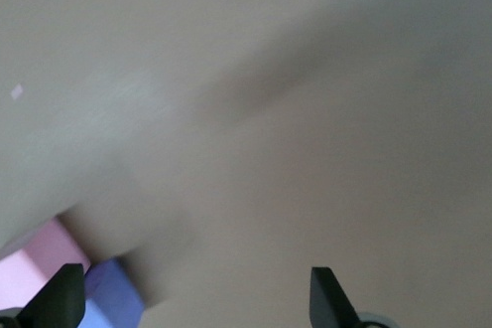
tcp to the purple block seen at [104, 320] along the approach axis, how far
14.1 cm.
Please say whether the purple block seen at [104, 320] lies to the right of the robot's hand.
Nope.
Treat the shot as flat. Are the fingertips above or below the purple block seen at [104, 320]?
Above.
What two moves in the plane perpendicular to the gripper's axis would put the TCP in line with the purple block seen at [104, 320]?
8.7 cm left, then 9.7 cm down.
